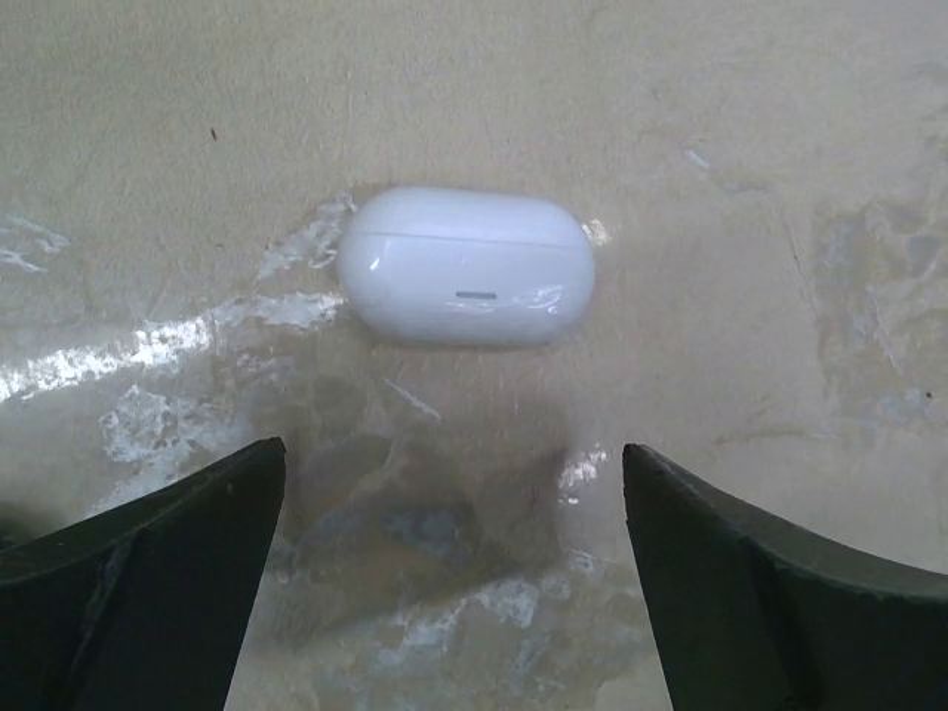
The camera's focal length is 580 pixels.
Q1. Do you know how far the fingertips are from the white charging case at 459,267? Report lengths in cm.
A1. 4.8 cm

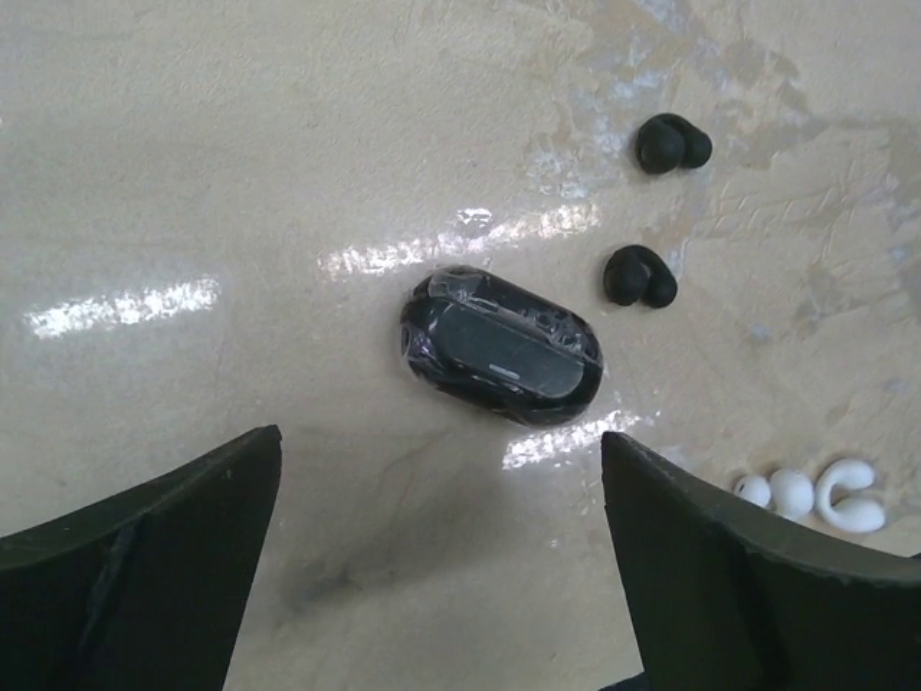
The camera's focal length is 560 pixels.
Q2. Do you know how far the fingertips are from the black charging case at 487,341? Report lengths in cm.
A2. 3.5 cm

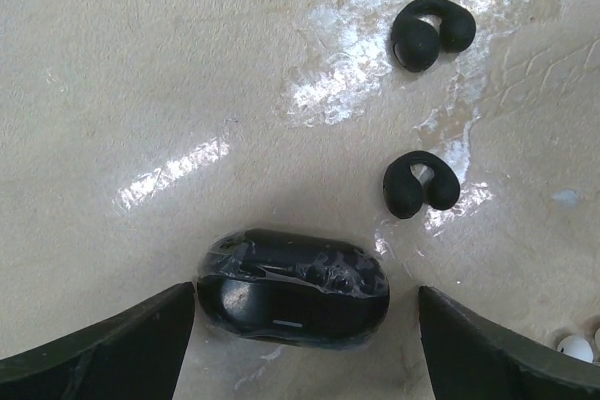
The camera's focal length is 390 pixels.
Q3. Do you know how far the fingertips are from the black charging case at 281,287? Report lengths in cm.
A3. 2.3 cm

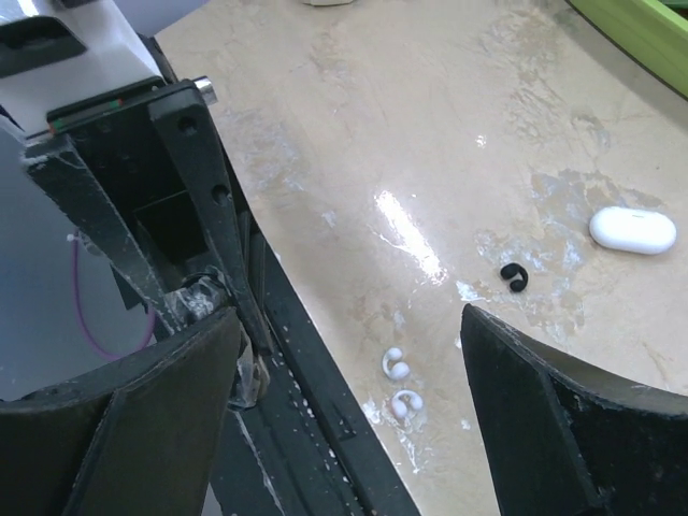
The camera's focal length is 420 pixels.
Q4. Do you know how far the fingertips are from the black earbud at 510,271? Report lengths in cm.
A4. 27.8 cm

